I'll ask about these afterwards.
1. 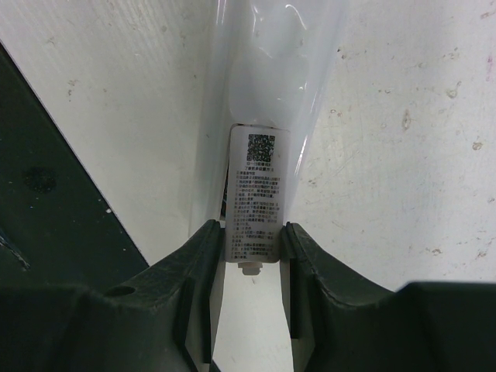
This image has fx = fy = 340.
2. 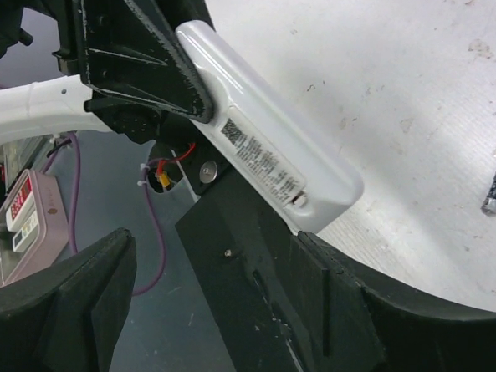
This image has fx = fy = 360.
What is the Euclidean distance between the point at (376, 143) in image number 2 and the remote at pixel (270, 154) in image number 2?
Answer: about 7.8 inches
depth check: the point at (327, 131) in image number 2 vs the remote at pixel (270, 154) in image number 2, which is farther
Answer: the point at (327, 131) in image number 2
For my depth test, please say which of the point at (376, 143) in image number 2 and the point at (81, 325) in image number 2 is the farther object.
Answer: the point at (376, 143) in image number 2
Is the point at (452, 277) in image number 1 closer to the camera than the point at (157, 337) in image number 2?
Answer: yes
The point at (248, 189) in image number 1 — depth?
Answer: about 5.3 inches
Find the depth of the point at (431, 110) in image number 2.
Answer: about 12.7 inches
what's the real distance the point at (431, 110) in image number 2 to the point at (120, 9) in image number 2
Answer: about 10.4 inches
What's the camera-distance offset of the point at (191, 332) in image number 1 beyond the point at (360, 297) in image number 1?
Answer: about 1.1 inches
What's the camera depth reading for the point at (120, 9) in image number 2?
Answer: about 7.5 inches
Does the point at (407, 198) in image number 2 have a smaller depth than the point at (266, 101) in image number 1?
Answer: no
